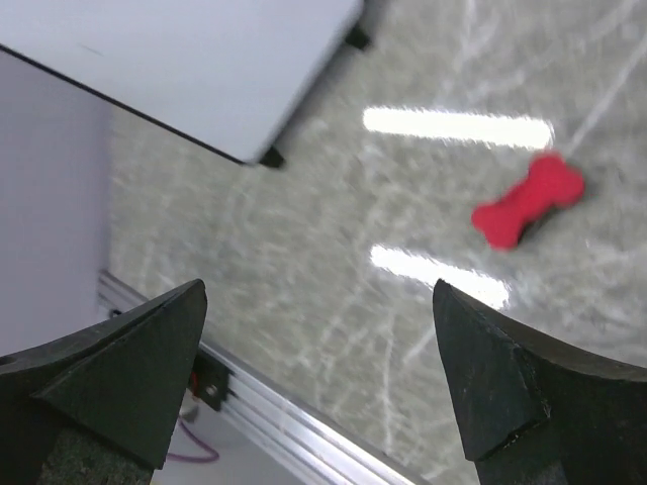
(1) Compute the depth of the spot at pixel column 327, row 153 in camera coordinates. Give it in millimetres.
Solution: From the viewpoint of this photo, the spot at pixel column 327, row 153 is 401 mm away.
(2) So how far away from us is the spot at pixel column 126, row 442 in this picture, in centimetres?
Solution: The camera is separated from the spot at pixel column 126, row 442 by 9.4 cm.
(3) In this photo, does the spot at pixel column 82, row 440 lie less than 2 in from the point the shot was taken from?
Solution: no
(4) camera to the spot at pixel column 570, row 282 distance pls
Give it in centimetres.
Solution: The spot at pixel column 570, row 282 has a depth from the camera of 28.2 cm.
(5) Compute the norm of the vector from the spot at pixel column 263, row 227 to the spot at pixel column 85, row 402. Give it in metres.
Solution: The spot at pixel column 85, row 402 lies at a distance from the spot at pixel column 263, row 227 of about 0.396 m.
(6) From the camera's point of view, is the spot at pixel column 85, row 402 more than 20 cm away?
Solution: no
